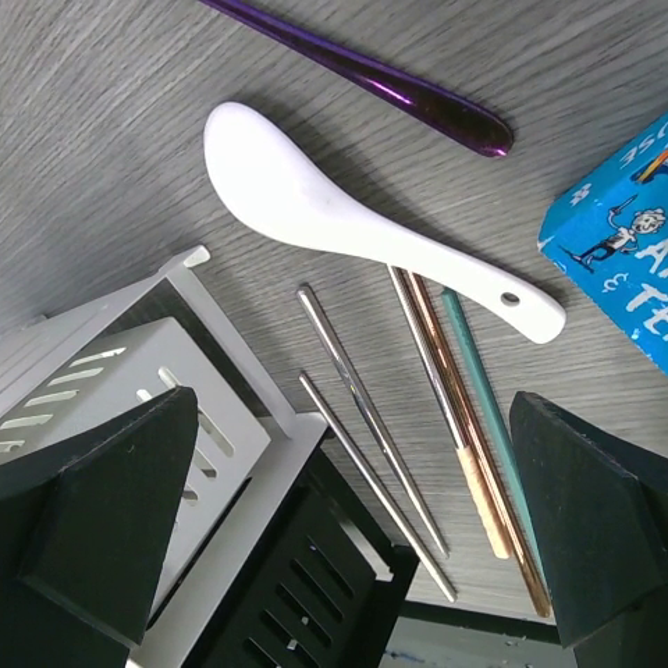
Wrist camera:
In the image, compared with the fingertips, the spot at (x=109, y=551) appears lower.
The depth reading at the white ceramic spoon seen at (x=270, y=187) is 174 millimetres.
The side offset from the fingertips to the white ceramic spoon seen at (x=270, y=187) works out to 26 millimetres to the left.
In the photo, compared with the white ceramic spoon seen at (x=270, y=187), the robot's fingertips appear lower.
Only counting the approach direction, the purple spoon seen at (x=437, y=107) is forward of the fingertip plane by 62 millimetres.
